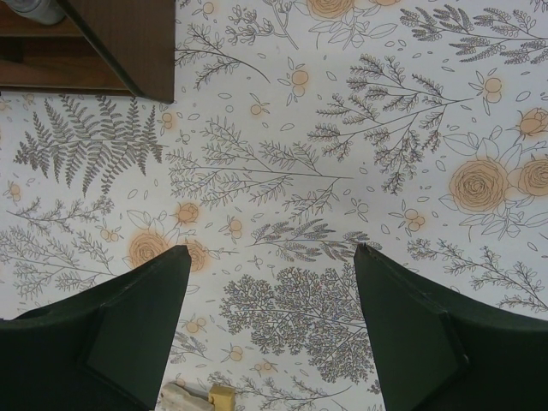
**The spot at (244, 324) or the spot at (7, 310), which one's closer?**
The spot at (244, 324)

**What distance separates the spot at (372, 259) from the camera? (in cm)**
12.4 centimeters

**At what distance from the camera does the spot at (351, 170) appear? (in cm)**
26.4 centimeters

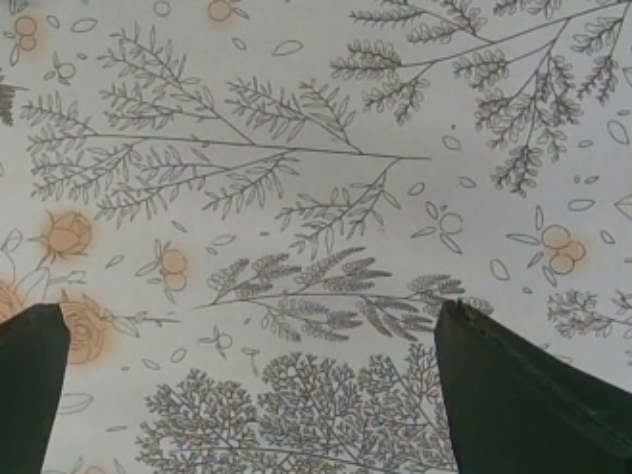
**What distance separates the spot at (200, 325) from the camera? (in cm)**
29.5 centimeters

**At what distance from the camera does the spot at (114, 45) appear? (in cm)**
28.4 centimeters

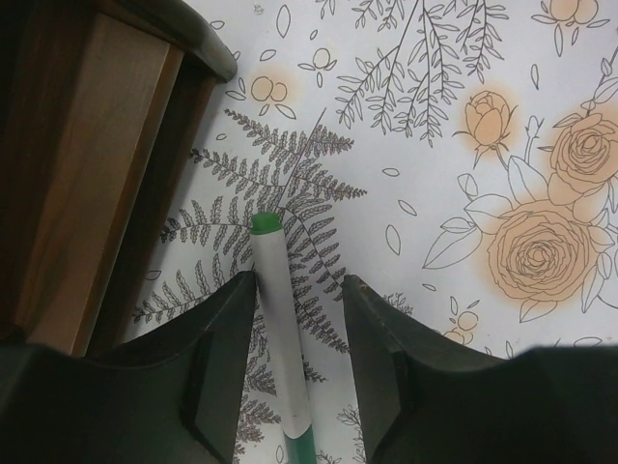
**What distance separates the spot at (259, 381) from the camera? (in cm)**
16.3 centimeters

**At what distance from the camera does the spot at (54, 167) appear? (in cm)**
10.2 centimeters

